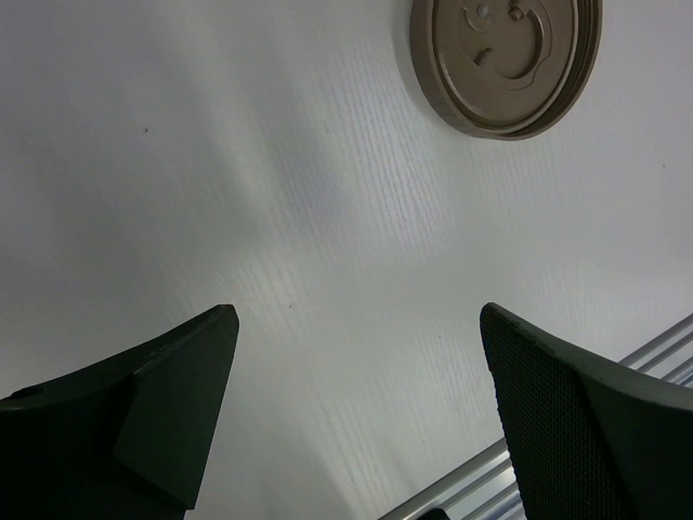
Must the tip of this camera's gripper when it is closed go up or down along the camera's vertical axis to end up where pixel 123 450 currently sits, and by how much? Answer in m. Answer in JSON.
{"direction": "down", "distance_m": 0.017}

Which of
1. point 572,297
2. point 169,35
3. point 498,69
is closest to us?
point 169,35

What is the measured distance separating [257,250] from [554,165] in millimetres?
202

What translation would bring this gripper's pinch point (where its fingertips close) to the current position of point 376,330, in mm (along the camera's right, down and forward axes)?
(14, 24, 113)

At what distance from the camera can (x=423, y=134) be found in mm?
238

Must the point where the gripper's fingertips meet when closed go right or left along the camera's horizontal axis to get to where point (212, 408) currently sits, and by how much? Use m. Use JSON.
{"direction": "left", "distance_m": 0.043}

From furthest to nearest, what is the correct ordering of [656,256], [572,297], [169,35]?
[656,256], [572,297], [169,35]

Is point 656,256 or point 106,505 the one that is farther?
point 656,256

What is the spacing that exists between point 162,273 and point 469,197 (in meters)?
0.18

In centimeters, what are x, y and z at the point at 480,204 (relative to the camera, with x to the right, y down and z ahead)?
(8.1, -3.6, 26.6)

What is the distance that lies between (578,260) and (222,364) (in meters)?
0.28

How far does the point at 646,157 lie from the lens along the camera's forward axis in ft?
1.01

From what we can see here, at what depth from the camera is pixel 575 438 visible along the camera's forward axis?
83 millimetres

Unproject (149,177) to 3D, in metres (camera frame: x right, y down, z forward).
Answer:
(-0.093, -0.038, 0.193)

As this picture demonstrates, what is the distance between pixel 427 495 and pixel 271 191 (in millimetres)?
258

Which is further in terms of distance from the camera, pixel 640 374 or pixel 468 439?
pixel 468 439

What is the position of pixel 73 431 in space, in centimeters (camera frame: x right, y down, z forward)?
(-4.4, 2.7, 6.7)

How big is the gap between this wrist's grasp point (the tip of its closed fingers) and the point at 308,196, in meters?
0.09

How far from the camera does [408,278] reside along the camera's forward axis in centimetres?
26.1

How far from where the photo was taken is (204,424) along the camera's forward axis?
0.12 meters

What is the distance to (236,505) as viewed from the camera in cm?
25.9

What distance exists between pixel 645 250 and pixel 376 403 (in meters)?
0.25

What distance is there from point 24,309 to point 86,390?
0.15 meters

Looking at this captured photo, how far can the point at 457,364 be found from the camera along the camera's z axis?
296mm

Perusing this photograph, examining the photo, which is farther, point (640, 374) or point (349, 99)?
point (349, 99)

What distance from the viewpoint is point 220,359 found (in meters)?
0.13

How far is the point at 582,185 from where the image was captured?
0.962ft
